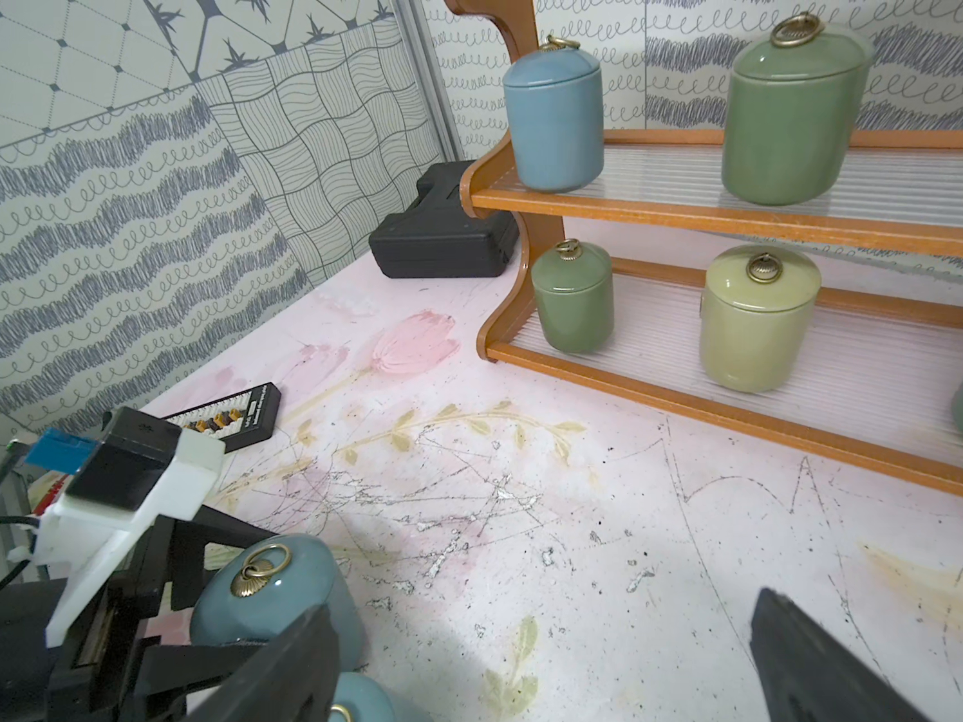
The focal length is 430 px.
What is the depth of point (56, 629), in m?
0.187
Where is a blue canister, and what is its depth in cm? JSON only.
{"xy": [554, 89], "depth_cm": 30.4}
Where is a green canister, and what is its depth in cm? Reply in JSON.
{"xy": [764, 282], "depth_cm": 31.1}
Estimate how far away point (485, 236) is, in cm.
54.0
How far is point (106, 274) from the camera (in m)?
0.501
